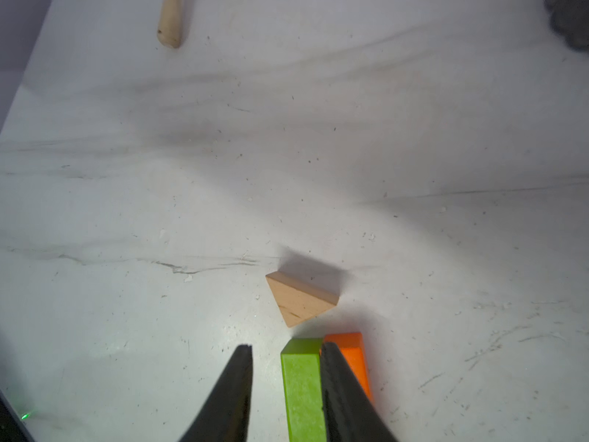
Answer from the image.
TCP to the orange block along tool axis ... 2.3 inches.
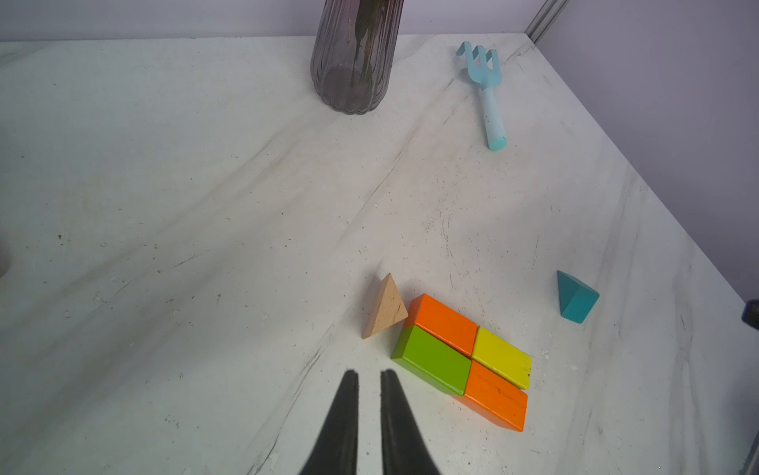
TCP to the yellow block @ [494, 353] along tool axis ... 4.4 inches.
